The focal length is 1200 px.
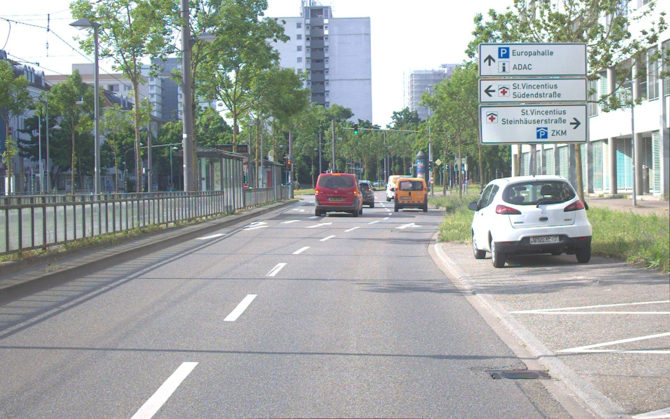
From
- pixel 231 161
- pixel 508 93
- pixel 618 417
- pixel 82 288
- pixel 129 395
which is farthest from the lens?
pixel 231 161

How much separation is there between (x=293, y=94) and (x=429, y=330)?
43.4m

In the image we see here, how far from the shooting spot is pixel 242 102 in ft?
226

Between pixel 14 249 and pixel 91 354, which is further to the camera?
pixel 14 249

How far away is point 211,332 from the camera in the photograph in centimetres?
1202

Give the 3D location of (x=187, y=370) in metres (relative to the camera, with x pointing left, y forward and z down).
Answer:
(1.17, 9.66, 1.33)

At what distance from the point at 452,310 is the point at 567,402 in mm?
5810

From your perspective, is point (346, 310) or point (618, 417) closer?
point (618, 417)

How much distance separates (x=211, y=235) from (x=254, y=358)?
2120 cm

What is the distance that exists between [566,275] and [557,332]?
19.8 ft

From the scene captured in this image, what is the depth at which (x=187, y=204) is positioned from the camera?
34520mm

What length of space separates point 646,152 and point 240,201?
61.5 ft

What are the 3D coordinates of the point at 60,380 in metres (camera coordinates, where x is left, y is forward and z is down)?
(2.09, 9.19, 1.34)

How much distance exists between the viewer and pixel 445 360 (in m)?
10.5

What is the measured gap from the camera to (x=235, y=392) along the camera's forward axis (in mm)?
8785

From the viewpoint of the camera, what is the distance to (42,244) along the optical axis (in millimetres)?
19196

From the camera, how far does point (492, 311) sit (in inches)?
564

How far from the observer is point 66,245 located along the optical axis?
68.2ft

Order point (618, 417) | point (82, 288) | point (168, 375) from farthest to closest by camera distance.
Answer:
1. point (82, 288)
2. point (168, 375)
3. point (618, 417)

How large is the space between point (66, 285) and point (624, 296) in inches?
301

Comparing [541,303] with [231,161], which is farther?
[231,161]

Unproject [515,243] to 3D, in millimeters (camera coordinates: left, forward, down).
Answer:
(-3028, 19858, 636)

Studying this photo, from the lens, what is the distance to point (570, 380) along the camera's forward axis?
31.0 feet
